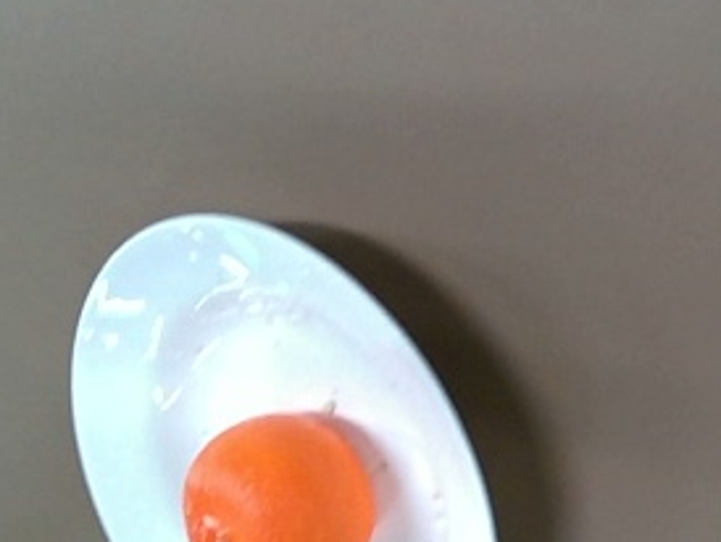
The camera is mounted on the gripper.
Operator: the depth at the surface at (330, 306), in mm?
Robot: 380mm
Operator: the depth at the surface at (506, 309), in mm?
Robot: 354mm
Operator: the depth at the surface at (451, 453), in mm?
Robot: 347mm
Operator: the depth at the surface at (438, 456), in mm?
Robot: 368mm
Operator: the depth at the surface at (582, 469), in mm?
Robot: 350mm
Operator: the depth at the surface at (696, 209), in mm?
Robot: 300mm
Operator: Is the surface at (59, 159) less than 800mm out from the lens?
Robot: yes
